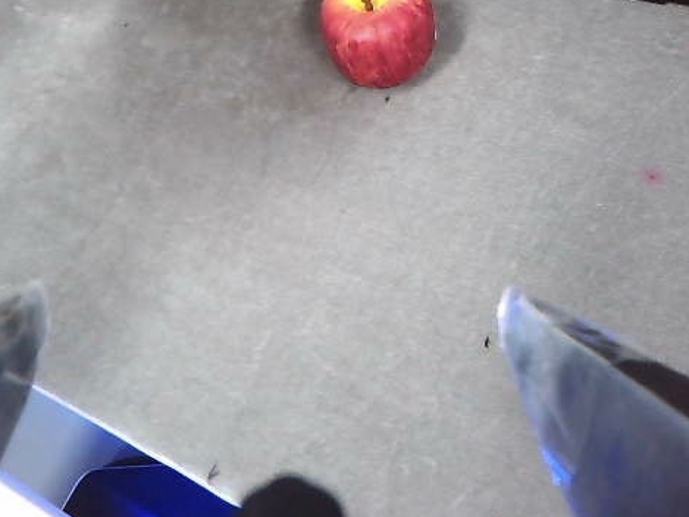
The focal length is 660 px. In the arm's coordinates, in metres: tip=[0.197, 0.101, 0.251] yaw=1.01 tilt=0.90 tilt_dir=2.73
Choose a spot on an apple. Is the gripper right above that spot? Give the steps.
Apple: at (376, 12)
Where the gripper would land: (363, 457)
Offset right in the image ~ 0.026 m
Offset up in the image ~ 0.229 m
Image right, in the arm's axes = (cos(yaw), sin(yaw)) = (cos(1.01), sin(1.01)) = (0.532, 0.847)
Image up, in the arm's axes = (-sin(yaw), cos(yaw)) = (-0.847, 0.532)
Move = offset right * image right + offset up * image up = 0.026 * (0.532, 0.847) + 0.229 * (-0.847, 0.532) = (-0.180, 0.144) m
Goal = tip + move = (0.197, 0.101) + (-0.180, 0.144) = (0.017, 0.245) m
Distance to move = sqrt((-0.180)**2 + 0.144**2) = 0.231 m
Lined up (within 0.02 m)? 0.231 >= 0.02, so no
